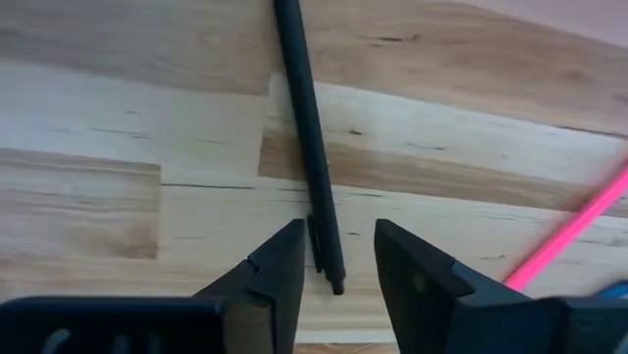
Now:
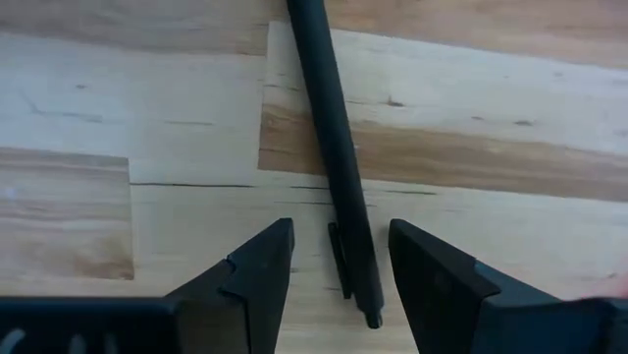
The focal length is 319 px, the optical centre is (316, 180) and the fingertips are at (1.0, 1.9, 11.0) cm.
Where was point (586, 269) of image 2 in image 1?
[484, 251]
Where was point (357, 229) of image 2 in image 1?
[328, 221]
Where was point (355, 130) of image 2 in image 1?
[327, 150]
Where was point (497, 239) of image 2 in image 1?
[425, 229]
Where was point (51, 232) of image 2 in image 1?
[94, 221]
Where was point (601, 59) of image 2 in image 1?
[488, 109]
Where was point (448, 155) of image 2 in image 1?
[391, 169]
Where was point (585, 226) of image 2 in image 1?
[484, 220]
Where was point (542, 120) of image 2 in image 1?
[453, 147]
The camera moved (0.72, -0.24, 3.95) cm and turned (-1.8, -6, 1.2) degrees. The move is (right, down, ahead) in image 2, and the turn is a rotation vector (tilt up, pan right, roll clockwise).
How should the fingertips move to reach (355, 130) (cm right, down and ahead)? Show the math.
Same point in image 1: (327, 150)
Lens distortion: small
Corrected for the turn = (327, 150) rotated by (1.8, 6, -1.2) degrees = (360, 139)
Parallax in y = 139 - 130 = 9 px, too small to triangulate
Estimated depth ~ 9.7 cm
Right of the camera = (x - centre x) * depth / focal length = (355 - 316) * 9.7 / 319 = 1.2 cm
Down from the camera = (y - centre y) * depth / focal length = (130 - 180) * 9.7 / 319 = -1.5 cm
Offset = (right, down, depth) - fingertips = (1.2, -1.5, 9.7) - (1.0, 1.9, 11.0) = (0.2, -3.4, -1.3) cm
If I closed now, would that point be between the fingertips? no
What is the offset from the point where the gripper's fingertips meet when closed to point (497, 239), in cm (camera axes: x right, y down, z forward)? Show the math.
Same point in image 1: (425, 229)
Lens distortion: small
Corrected for the turn = (425, 229) rotated by (1.8, 6, -1.2) degrees = (464, 218)
Parallax in x = 464 - 497 = -33 px
Pixels from centre = 464 - 316 = 148 px
Depth = (focal length * move right - pixels from centre * move ahead) / parallax = (319 * 0.72 - 148 * 3.95) / (-33) = (229.68 - 584.6) / (-33) = -354.92 / (-33) = 10.8 cm
Right of the camera = (x - centre x) * depth / focal length = (497 - 316) * 10.8 / 319 = 6.1 cm
Down from the camera = (y - centre y) * depth / focal length = (239 - 180) * 10.8 / 319 = 2.0 cm
Offset = (right, down, depth) - fingertips = (6.1, 2.0, 10.8) - (1.0, 1.9, 11.0) = (5.1, 0.1, -0.2) cm
If I closed now, would that point be between the fingertips? no
